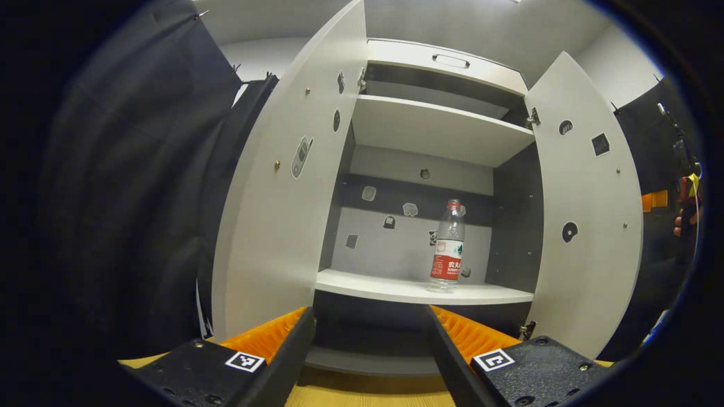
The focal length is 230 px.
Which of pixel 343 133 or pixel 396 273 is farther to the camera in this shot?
pixel 396 273

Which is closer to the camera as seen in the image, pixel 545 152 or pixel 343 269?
pixel 545 152

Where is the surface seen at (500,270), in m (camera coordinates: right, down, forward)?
(0.395, 0.221, 0.519)

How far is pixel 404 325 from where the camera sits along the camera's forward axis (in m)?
0.571

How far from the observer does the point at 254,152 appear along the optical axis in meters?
0.140

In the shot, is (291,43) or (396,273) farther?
(291,43)

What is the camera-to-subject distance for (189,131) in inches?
24.38

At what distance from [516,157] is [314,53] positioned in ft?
2.011

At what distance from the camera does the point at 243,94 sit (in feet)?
3.005

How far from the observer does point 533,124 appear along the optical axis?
1.364 feet

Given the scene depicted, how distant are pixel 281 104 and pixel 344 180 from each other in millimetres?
460

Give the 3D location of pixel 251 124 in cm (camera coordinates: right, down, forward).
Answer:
(-52.6, -42.4, 89.1)

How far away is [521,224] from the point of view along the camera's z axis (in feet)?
1.523

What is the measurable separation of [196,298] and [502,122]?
126.5 cm

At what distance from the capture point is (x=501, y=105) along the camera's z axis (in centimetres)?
53.0

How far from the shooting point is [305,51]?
0.553ft

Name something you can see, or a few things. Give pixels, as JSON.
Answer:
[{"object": "clear water bottle", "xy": [447, 247]}]

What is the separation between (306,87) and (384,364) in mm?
566
